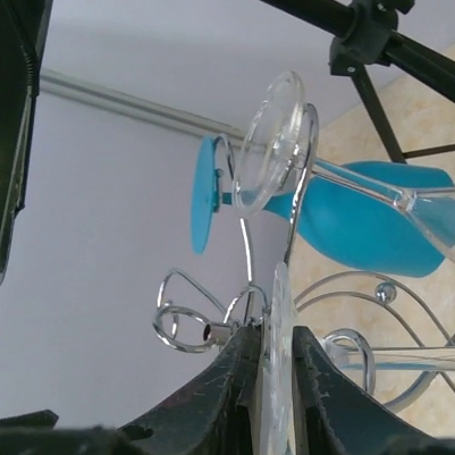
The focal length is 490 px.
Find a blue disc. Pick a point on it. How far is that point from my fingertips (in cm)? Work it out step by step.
Where the fingertips would meet: at (274, 334), depth ~ 14.9 cm
Blue disc: at (204, 197), depth ~ 29.3 cm
Forward = object depth - fingertip depth = 29.3 - 14.9 = 14.4 cm
Right of the fingertips ~ -4.5 cm
Down from the fingertips ~ -6.1 cm
Straight-line distance = sqrt(forward**2 + right**2 + down**2) = sqrt(14.4**2 + (-4.5)**2 + (-6.1)**2) = 16.3 cm
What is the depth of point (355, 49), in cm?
31.5
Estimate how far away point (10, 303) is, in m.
0.76
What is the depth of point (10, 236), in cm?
25.0
